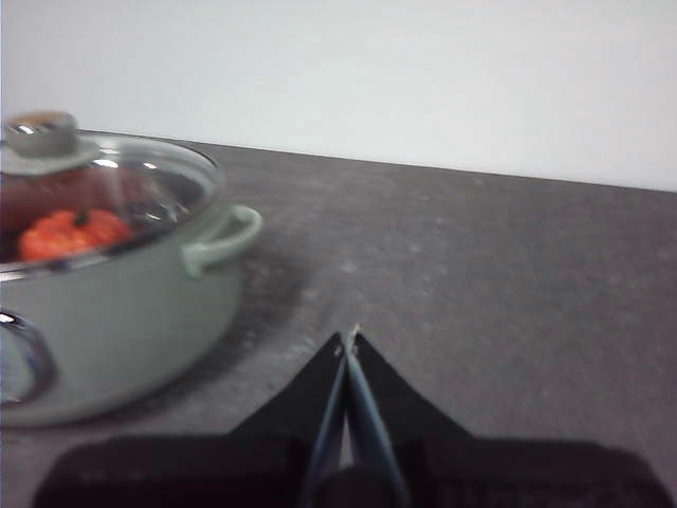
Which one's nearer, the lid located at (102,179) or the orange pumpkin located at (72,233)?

orange pumpkin

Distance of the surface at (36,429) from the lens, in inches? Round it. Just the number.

13

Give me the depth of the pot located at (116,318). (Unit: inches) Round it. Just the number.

12

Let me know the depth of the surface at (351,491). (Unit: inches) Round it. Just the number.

3

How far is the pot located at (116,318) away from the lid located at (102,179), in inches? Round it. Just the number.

8

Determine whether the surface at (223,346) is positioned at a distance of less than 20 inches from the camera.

yep

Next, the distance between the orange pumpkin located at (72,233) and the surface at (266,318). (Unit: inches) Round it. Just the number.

7

